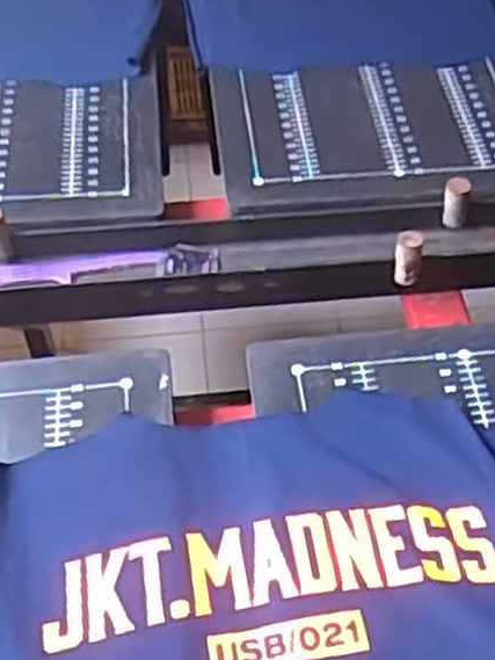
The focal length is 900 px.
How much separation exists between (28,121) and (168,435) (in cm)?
52.9

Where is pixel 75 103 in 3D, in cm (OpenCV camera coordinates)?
(-21.1, -27.7, 118.6)

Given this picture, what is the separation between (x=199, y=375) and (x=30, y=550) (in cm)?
145.0

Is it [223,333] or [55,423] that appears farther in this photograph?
[223,333]

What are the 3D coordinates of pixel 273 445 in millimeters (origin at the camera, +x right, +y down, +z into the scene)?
(22, 102, 783)

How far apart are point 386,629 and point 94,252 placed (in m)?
0.516

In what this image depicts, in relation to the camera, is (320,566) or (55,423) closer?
(320,566)

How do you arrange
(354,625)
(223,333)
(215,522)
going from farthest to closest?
(223,333), (215,522), (354,625)

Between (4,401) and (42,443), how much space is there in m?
0.064

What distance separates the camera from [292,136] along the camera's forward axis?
1.116 metres

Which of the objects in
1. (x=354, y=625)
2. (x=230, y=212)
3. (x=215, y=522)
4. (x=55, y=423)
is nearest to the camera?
(x=354, y=625)

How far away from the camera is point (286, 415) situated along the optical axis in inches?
31.69

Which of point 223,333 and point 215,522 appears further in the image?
point 223,333

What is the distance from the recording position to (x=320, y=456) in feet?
2.538

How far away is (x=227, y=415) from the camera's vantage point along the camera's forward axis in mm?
890

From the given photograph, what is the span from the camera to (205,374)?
217.5 centimetres

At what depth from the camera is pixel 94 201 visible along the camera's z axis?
1.034 m

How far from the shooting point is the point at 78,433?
2.639 ft

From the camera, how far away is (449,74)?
47.70 inches

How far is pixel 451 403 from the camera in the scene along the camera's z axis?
81.3cm

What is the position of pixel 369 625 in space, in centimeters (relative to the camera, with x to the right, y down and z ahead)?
(9.3, 22.7, 66.7)

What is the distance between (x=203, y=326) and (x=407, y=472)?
1.464 meters

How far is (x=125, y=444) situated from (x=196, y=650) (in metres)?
0.204
